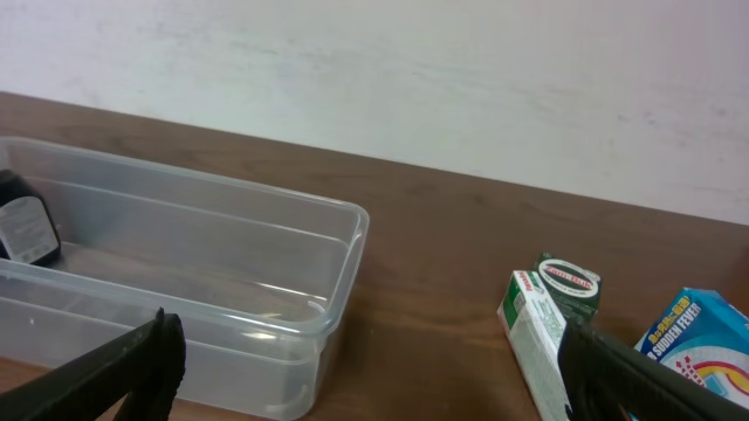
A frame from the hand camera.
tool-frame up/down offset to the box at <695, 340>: 10.6 centimeters down.
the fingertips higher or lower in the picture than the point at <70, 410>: Higher.
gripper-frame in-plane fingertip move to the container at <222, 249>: 13.2 centimeters to the left; 10.0 centimeters down.
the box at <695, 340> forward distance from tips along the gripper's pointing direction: 11.4 centimeters.
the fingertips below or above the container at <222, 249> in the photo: Below.
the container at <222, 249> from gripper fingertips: 27.2 centimeters.
